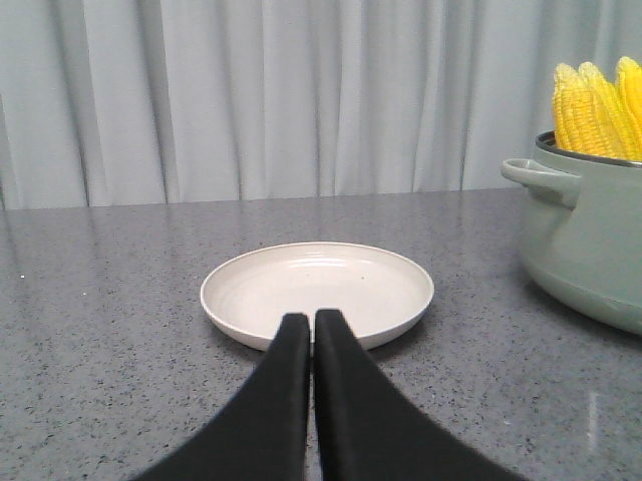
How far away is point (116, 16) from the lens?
2.375ft

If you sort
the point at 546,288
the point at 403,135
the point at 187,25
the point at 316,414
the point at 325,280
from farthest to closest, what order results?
the point at 403,135 → the point at 187,25 → the point at 325,280 → the point at 546,288 → the point at 316,414

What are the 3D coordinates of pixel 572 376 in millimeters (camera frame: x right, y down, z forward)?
(177, 104, 339)

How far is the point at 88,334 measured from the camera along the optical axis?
415mm

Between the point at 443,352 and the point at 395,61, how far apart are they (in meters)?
0.54

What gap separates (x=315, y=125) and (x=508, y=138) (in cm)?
31.4

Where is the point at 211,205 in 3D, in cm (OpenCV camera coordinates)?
(-15.6, -2.5, 79.5)

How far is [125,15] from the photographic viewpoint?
72.6cm

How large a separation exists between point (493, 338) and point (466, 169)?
1.617ft

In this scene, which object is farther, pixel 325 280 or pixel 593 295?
pixel 325 280

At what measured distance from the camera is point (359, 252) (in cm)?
51.0

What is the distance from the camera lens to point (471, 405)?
31.5 centimetres

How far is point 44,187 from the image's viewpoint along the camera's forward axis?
79.9cm

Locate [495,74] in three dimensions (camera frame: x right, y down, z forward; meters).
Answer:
(0.290, -0.230, 0.784)

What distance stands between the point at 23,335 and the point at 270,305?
0.673ft

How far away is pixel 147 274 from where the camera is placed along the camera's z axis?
53.3cm

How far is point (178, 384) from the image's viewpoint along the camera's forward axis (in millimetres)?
345

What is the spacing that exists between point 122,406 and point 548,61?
30.74 inches

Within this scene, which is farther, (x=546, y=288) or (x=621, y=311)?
(x=546, y=288)

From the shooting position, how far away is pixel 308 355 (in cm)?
9.6

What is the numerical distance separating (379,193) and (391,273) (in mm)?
381

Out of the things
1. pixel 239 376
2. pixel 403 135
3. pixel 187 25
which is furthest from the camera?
pixel 403 135

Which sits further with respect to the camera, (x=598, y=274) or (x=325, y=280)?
(x=325, y=280)
